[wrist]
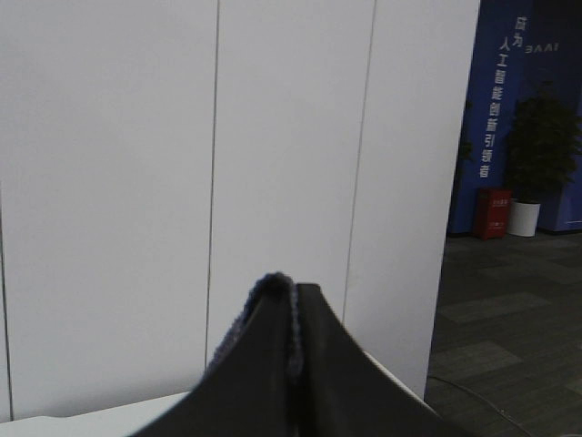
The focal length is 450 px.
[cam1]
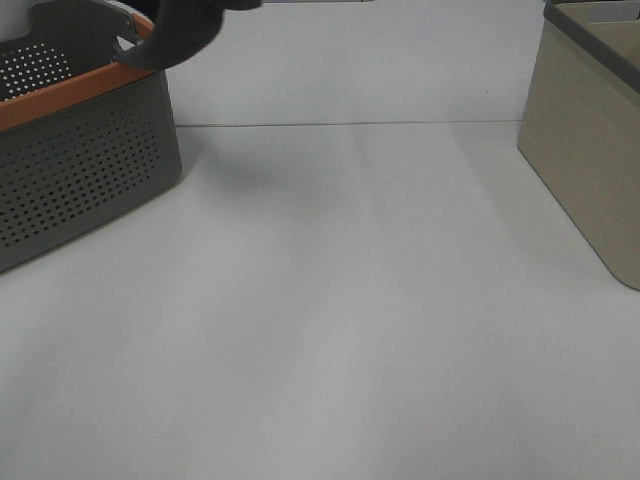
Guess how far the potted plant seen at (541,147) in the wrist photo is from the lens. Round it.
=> 16 feet
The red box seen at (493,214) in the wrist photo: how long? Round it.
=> 2 feet
